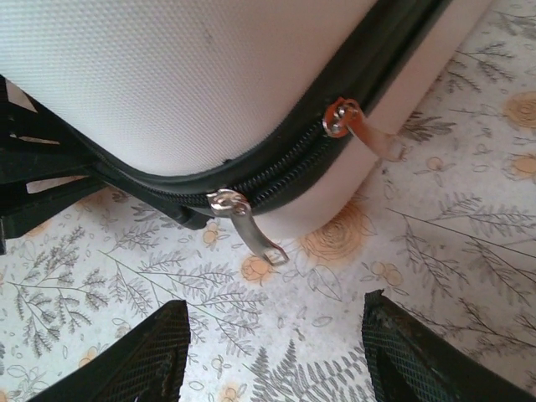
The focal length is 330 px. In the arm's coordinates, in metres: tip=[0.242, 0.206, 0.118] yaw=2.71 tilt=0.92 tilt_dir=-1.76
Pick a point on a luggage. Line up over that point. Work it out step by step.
Luggage: pixel (265, 115)
Going straight down, the gripper lands at: (332, 330)
Offset right in the picture: about 0.004 m
Offset up in the picture: about 0.057 m
Picture right, in the arm's axes = (cos(yaw), sin(yaw)) = (cos(2.71), sin(2.71)) = (-0.908, 0.418)
Picture up, in the arm's axes = (-sin(yaw), cos(yaw)) = (-0.418, -0.908)
Move = offset right * picture right + offset up * picture up = 0.004 * (-0.908, 0.418) + 0.057 * (-0.418, -0.908) = (-0.027, -0.050) m
New position = tip + move = (0.242, 0.206) + (-0.027, -0.050) = (0.215, 0.156) m
Distance to move = sqrt((-0.027)^2 + (-0.050)^2) = 0.057 m
Already lined up (within 0.02 m)? 0.057 >= 0.02, so no
